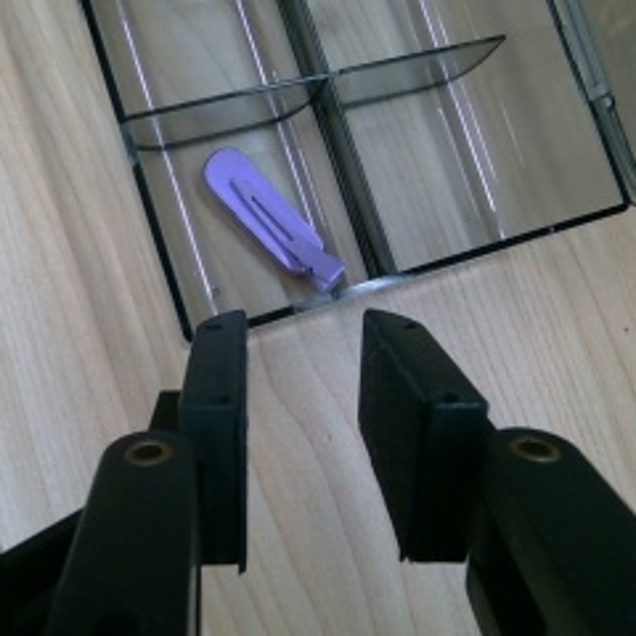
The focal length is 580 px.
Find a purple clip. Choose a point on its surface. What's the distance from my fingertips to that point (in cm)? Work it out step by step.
Where the fingertips would meet: at (301, 351), depth: about 11.2 cm
Purple clip: at (271, 210), depth: about 17.5 cm
Forward = object depth - fingertip depth = 17.5 - 11.2 = 6.3 cm
Right of the fingertips: about -0.4 cm
Down from the fingertips: about -3.9 cm
Distance = sqrt(forward^2 + right^2 + down^2) = sqrt(6.3^2 + (-0.4)^2 + (-3.9)^2) = 7.4 cm
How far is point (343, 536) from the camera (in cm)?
17.5
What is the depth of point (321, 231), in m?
0.18
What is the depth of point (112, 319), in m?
0.17
